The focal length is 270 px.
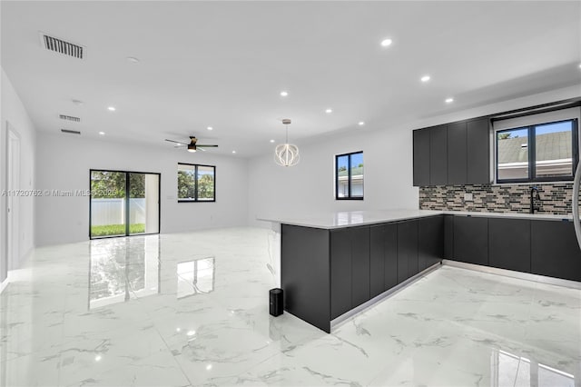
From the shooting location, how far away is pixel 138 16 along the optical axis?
2.38 m

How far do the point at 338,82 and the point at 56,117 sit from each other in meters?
5.73

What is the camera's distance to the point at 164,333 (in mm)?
2350

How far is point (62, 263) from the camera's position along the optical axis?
481 centimetres

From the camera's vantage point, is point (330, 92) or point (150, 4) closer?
point (150, 4)

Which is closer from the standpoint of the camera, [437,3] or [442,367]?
[442,367]

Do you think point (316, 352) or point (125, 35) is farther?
point (125, 35)

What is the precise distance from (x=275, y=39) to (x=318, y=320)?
110 inches

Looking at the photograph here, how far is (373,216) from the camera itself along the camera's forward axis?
3.54m

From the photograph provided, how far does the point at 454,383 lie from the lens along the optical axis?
171cm

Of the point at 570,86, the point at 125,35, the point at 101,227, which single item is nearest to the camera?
the point at 125,35

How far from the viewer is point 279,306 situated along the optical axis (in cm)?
270

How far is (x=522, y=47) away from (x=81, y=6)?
4304mm

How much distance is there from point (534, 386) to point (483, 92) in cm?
390

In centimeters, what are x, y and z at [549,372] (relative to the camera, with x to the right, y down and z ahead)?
(176, 122, 182)

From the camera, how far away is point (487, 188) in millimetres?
4664

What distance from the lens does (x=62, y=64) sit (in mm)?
3201

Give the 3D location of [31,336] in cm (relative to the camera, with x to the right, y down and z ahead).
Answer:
(-222, 122, 229)

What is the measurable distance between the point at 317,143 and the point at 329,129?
1.51 m

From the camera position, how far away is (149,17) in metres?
2.39

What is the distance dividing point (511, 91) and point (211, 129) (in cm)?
574

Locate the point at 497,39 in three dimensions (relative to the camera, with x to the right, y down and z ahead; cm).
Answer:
(210, -157, 271)

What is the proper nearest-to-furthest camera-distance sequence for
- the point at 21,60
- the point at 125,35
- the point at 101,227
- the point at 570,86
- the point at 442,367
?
the point at 442,367 < the point at 125,35 < the point at 21,60 < the point at 570,86 < the point at 101,227
